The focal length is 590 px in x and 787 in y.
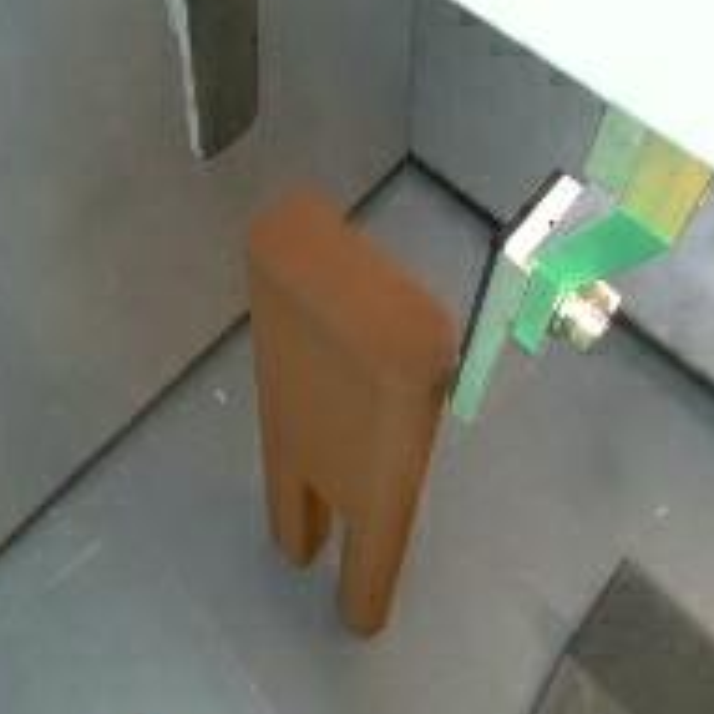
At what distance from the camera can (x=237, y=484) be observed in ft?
0.963

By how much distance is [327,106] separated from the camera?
1.190ft

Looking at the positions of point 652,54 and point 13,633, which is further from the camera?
point 13,633

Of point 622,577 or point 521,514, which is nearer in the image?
point 622,577

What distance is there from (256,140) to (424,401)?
22.4 centimetres

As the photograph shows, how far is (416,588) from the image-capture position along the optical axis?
0.277 m

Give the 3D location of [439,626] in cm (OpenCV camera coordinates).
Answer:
(3.7, 9.2, 27.0)

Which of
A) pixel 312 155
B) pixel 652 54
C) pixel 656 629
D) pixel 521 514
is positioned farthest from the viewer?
pixel 312 155

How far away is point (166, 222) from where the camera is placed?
303 mm

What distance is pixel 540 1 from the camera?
0.076 meters

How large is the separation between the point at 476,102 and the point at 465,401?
28.6cm

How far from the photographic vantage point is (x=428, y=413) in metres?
0.154

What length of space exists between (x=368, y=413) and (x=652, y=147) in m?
0.088

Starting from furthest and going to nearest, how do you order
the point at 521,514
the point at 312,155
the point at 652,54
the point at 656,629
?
1. the point at 312,155
2. the point at 521,514
3. the point at 656,629
4. the point at 652,54

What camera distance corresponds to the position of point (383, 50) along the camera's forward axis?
38.7 cm

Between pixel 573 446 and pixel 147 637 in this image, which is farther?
pixel 573 446

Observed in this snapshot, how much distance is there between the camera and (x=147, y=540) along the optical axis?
276 mm

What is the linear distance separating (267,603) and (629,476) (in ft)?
0.625

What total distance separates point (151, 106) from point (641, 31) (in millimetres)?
275

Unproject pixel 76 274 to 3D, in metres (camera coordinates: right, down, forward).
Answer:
(-0.138, -0.031, 0.276)

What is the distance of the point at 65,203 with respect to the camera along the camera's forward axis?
0.272 meters

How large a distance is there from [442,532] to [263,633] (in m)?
0.094

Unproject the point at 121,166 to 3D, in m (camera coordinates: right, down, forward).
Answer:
(-0.120, -0.073, 0.288)
